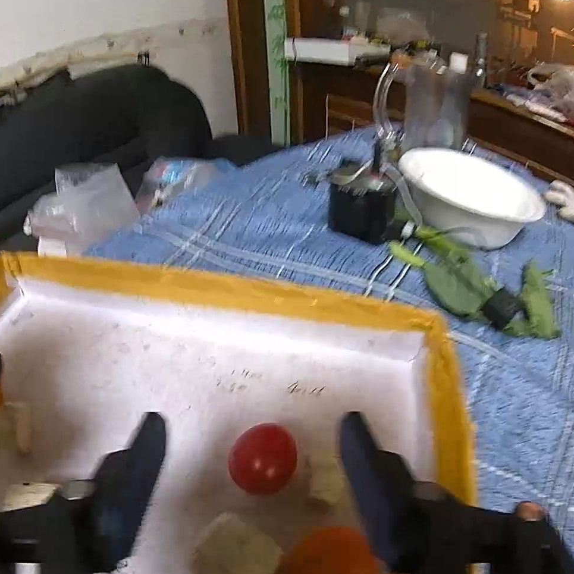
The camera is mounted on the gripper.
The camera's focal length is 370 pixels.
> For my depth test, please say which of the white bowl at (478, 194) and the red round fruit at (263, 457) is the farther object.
the white bowl
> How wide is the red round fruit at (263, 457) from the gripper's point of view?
approximately 2.9 cm
